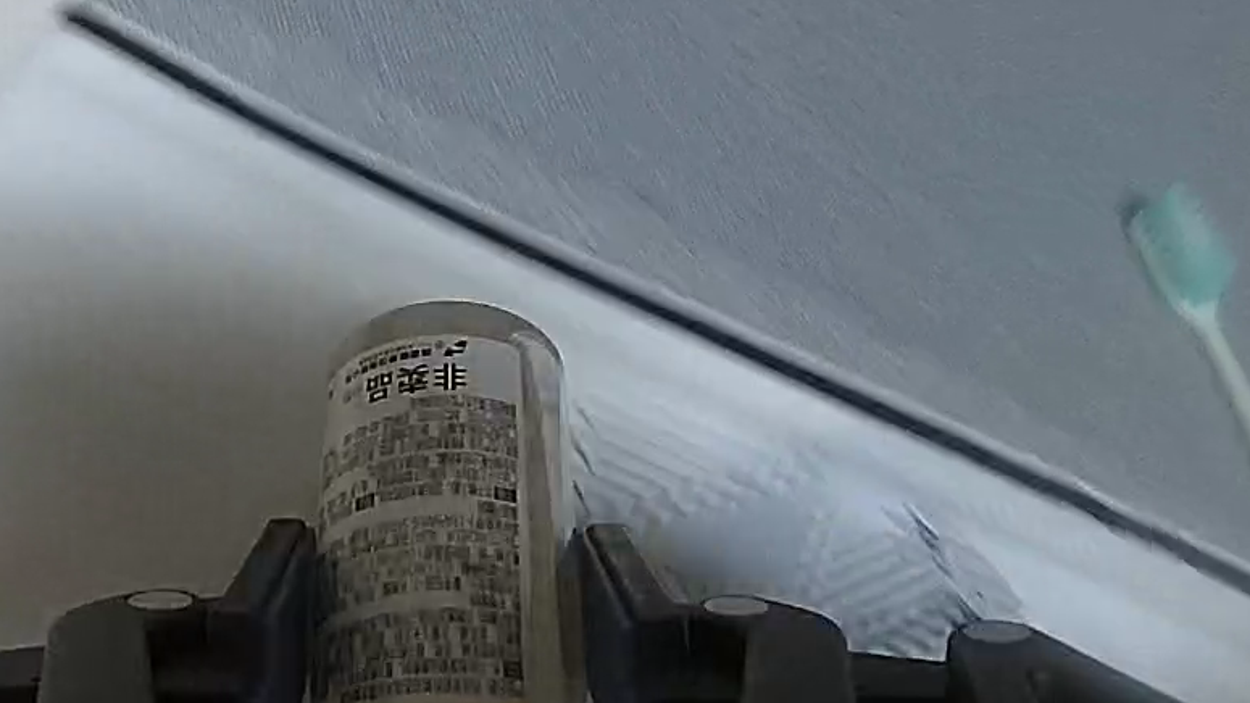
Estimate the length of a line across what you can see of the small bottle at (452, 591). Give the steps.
Actual size: about 2.7 cm
Endpoints: (325, 584), (560, 598)
Size in pixels = sqrt((560 - 325)^2 + (598 - 584)^2) = 235 px
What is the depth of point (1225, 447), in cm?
20.9
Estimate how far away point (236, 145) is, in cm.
21.8
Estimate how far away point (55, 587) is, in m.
0.17
